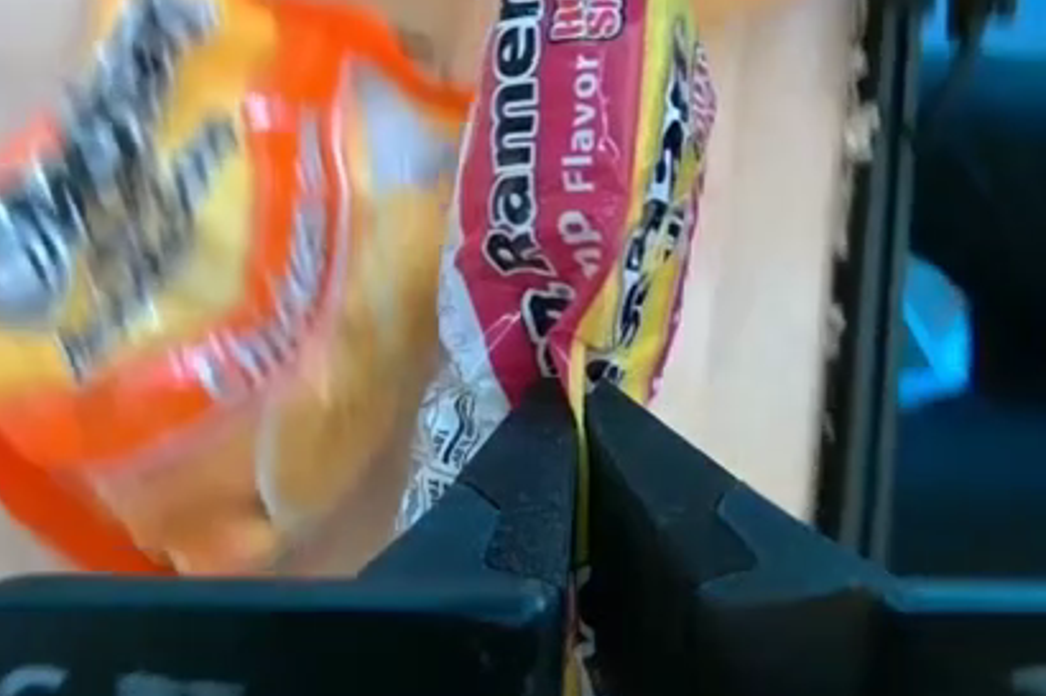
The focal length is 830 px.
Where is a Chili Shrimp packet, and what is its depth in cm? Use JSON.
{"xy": [590, 123], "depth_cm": 10.2}
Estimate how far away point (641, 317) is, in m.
0.11
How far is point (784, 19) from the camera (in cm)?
28.3
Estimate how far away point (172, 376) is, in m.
0.15
